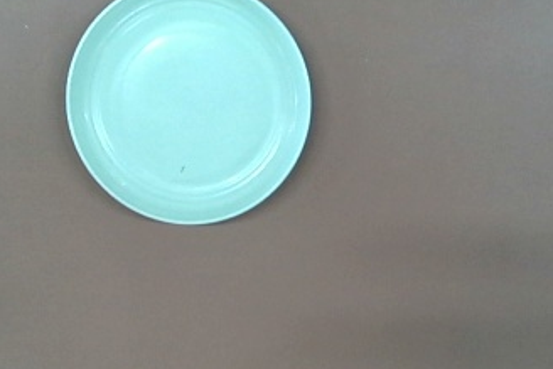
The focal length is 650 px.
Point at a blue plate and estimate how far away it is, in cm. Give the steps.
Position in the image: (189, 85)
Opposite edges: (66, 100), (309, 100)
Size in the image = 309 − 66 = 243 px
Physical size ≈ 19.8 cm
Distance = focal length × physical size ÷ size in the image = 650 × 19.8 ÷ 243 = 53.0 cm
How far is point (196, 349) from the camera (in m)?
0.605
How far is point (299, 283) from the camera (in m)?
0.590
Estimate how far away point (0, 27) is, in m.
0.541
